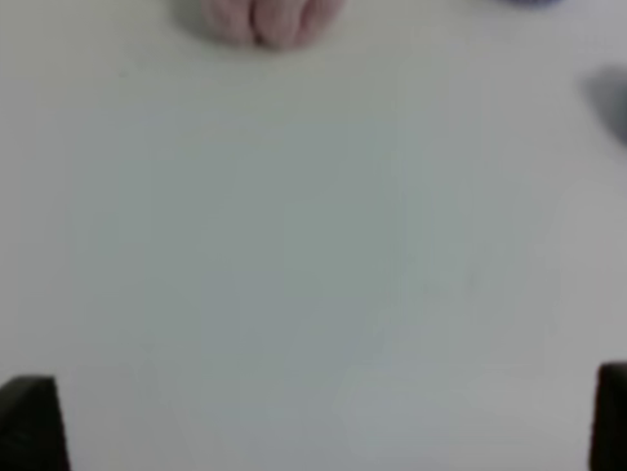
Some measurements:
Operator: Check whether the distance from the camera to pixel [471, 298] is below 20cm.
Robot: No
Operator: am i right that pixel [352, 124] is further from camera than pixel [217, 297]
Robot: Yes
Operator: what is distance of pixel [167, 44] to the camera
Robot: About 49.1cm
